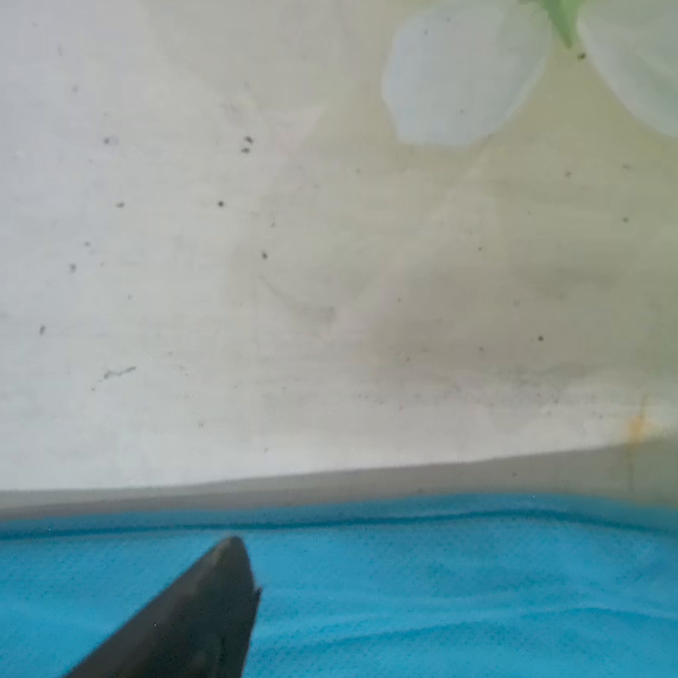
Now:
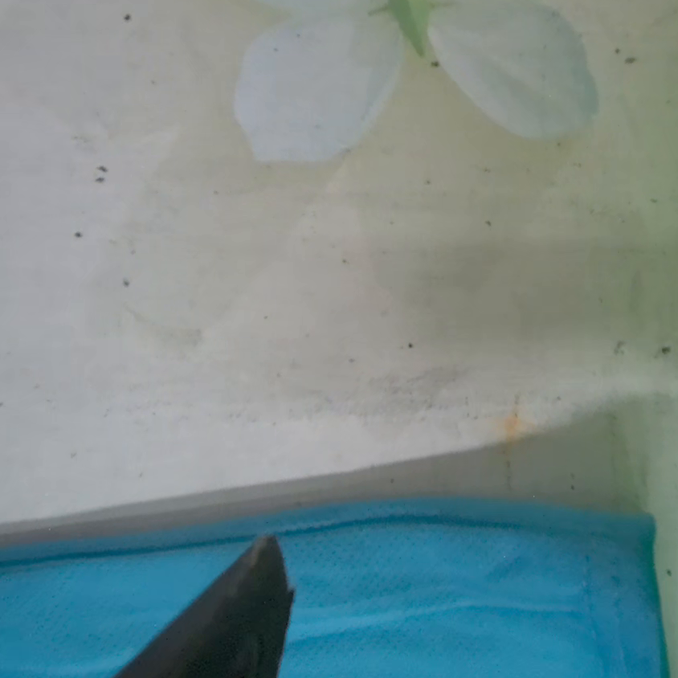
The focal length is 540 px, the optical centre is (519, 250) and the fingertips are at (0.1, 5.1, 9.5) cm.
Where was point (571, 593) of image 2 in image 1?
out of view
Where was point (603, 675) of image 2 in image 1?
out of view
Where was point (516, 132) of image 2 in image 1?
[659, 130]
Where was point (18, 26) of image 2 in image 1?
out of view
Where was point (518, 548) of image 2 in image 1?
[656, 552]
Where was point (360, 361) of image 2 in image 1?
[489, 351]
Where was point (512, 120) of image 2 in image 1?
[655, 118]
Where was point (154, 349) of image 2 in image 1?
[287, 323]
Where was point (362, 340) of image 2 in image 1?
[493, 329]
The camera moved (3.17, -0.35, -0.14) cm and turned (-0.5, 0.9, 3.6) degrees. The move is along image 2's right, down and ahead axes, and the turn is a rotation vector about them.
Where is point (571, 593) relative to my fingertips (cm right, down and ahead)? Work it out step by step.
In image 1: out of view, so can't triangulate
Depth ≈ 13.5 cm
Right of the camera ≈ 1.3 cm
Down from the camera ≈ 8.0 cm
Offset = (right, down, depth) - fingertips = (1.3, 8.0, 13.5) - (0.1, 5.1, 9.5) = (1.2, 2.9, 4.0) cm
Between the fingers? no
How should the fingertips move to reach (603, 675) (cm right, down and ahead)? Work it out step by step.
In image 1: out of view, so can't triangulate
Depth ≈ 13.6 cm
Right of the camera ≈ 2.1 cm
Down from the camera ≈ 10.0 cm
Offset = (right, down, depth) - fingertips = (2.1, 10.0, 13.6) - (0.1, 5.1, 9.5) = (2.0, 4.9, 4.1) cm
Between the fingers? no
